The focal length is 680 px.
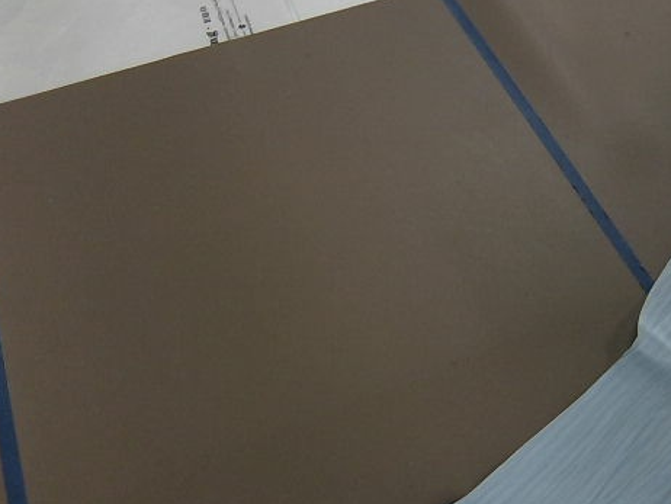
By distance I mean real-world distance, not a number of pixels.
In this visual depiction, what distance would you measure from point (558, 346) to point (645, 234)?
0.111 metres

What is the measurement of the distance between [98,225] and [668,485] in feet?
1.294

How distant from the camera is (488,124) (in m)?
0.508

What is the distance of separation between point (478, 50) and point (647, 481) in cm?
35.0

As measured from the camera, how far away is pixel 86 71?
68.9 centimetres

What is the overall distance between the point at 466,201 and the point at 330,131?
0.116 metres

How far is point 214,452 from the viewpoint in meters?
0.389

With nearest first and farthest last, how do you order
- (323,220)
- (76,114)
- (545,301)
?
1. (545,301)
2. (323,220)
3. (76,114)

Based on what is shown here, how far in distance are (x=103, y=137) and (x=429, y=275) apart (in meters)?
0.260

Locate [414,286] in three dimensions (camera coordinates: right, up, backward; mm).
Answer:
(52, -23, -439)

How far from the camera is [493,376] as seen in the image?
405 millimetres

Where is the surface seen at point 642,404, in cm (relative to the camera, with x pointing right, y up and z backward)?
(18.5, -9.2, -39.2)

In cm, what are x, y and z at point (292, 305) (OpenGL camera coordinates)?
(-2.7, -3.5, -43.5)

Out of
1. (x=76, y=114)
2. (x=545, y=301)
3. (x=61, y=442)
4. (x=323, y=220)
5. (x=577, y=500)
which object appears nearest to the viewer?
(x=577, y=500)

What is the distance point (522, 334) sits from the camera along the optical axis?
0.419 m

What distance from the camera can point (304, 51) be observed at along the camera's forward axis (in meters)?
0.553

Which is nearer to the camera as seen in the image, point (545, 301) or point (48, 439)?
point (48, 439)

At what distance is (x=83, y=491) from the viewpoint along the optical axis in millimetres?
380

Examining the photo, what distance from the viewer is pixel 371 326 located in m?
0.426

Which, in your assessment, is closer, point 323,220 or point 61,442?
point 61,442

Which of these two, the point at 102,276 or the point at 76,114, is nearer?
the point at 102,276

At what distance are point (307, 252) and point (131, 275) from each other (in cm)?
11.5

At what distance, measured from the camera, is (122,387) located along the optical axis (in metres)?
0.411
